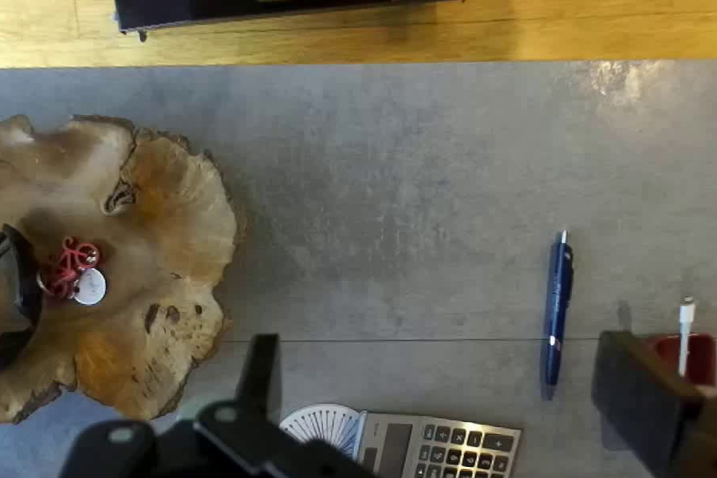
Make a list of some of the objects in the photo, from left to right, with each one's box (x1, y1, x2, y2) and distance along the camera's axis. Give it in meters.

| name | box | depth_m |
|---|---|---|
| red bicycle keychain | [37, 236, 105, 305] | 0.463 |
| white round token | [73, 268, 107, 306] | 0.468 |
| blue pen | [541, 231, 573, 401] | 0.473 |
| red container | [646, 333, 716, 386] | 0.455 |
| white charging cable | [678, 296, 695, 377] | 0.431 |

